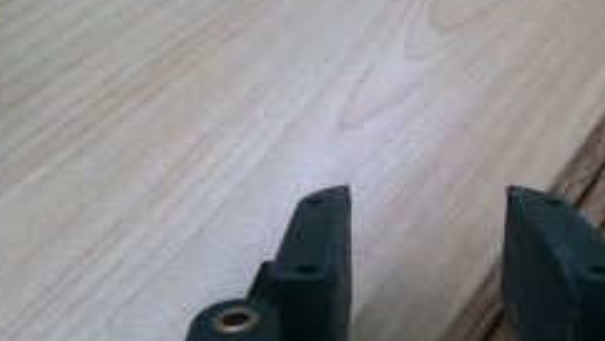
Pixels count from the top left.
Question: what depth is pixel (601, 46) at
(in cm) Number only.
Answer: 15.4

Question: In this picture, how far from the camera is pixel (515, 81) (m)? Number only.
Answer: 0.149

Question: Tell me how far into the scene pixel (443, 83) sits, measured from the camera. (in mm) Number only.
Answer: 150

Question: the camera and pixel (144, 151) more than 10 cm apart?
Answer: Yep.

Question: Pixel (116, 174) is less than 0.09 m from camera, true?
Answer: Nope.

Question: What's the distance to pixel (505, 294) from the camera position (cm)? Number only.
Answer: 10.9

